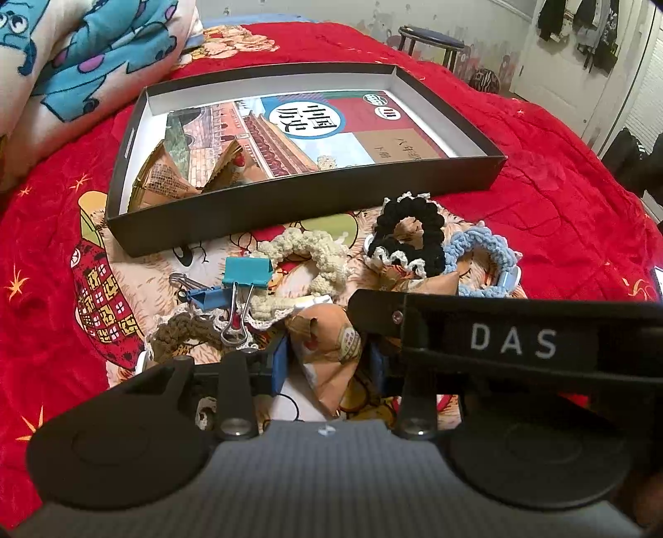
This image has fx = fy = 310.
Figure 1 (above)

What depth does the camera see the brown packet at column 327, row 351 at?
5.1in
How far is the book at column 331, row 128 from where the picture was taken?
11.2in
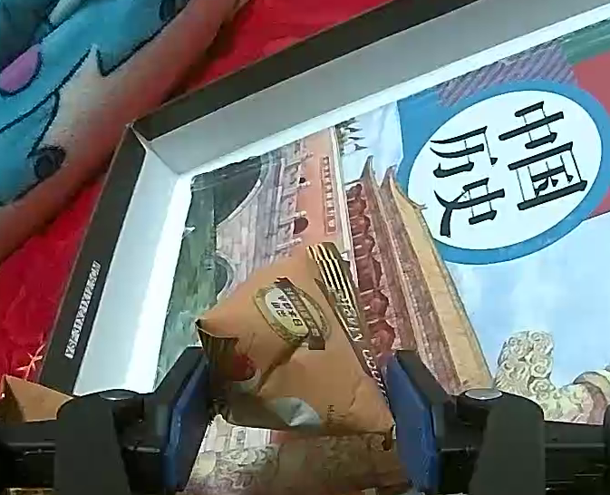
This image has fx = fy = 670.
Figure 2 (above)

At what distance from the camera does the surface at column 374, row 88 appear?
11.6in
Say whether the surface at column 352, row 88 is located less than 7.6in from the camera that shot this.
no
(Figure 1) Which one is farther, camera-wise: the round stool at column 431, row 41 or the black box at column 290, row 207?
the round stool
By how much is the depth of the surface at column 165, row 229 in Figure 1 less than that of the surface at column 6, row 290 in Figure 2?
7.7in
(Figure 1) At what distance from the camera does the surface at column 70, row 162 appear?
9.3in
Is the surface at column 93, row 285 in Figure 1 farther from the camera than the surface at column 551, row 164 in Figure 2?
no
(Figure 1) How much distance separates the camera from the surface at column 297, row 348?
5.2in
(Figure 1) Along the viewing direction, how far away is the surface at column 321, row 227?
8.3in
